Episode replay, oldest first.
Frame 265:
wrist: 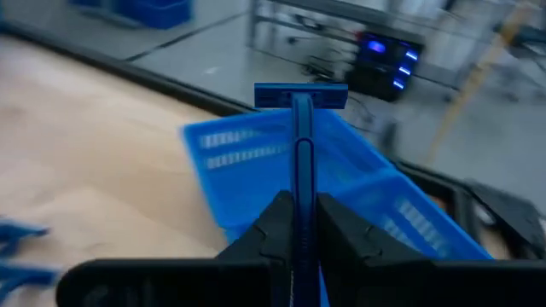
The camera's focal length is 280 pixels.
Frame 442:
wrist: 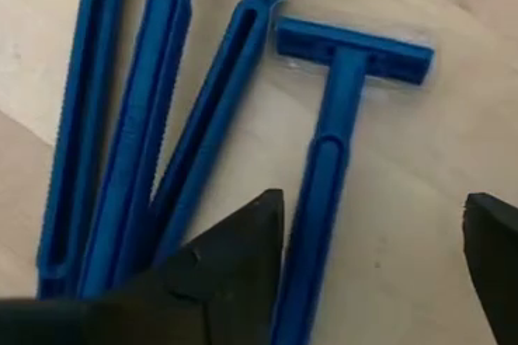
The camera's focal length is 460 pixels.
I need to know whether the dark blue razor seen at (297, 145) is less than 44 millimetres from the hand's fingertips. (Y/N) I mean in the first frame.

Y

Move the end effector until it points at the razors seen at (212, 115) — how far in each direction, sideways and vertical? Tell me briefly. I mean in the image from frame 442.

About 40 millimetres left and 18 millimetres up.

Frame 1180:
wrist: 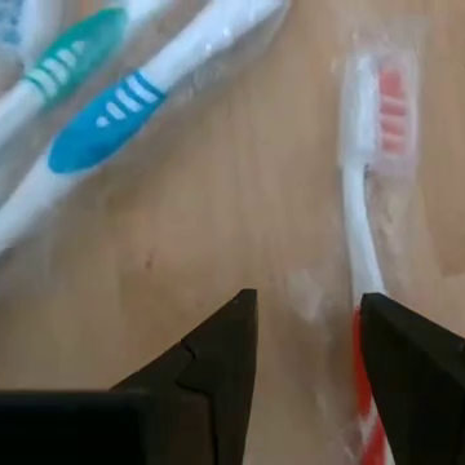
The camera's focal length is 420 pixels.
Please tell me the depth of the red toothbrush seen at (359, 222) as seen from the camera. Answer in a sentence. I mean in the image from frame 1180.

I'd estimate 122 millimetres.

